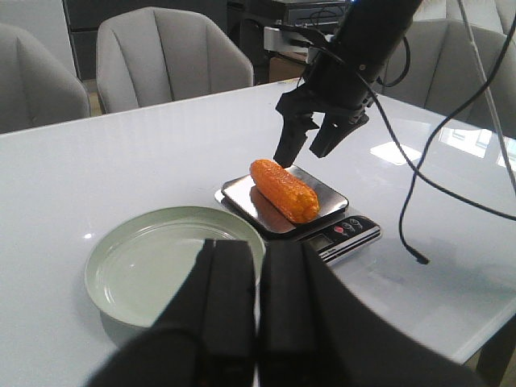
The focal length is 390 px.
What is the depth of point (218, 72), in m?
1.281
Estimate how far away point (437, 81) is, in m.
1.160
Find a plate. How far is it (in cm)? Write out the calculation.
Pixel: (140, 264)
Edge pixels: (88, 294), (250, 225)
Size in pixels = sqrt((250 - 88)^2 + (294 - 225)^2) = 176 px
Physical size: about 19.4 cm
Distance = focal length * physical size / size in pixels = 390 * 19.4 / 176 = 43.0 cm
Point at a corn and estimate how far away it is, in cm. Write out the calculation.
Pixel: (285, 191)
Edge pixels: (271, 202), (296, 177)
Size in pixels = sqrt((296 - 271)^2 + (202 - 177)^2) = 35 px
Physical size: about 4.6 cm
Distance = focal length * physical size / size in pixels = 390 * 4.6 / 35 = 51.3 cm
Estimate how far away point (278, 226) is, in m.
0.483
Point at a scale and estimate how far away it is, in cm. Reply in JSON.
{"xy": [339, 230], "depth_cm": 50.2}
